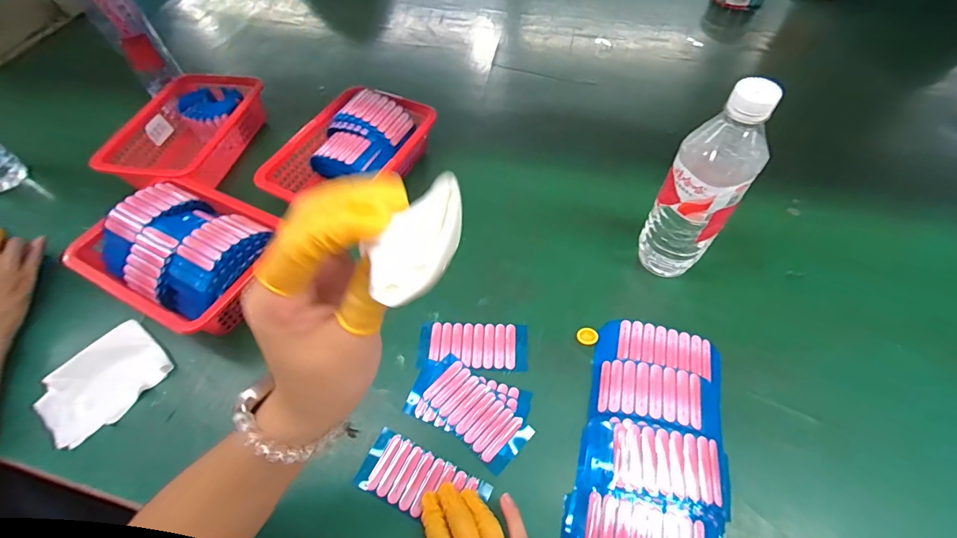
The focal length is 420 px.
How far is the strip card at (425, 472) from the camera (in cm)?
38.4
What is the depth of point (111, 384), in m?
0.435
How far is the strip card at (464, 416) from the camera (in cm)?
41.4
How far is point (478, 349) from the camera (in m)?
0.452
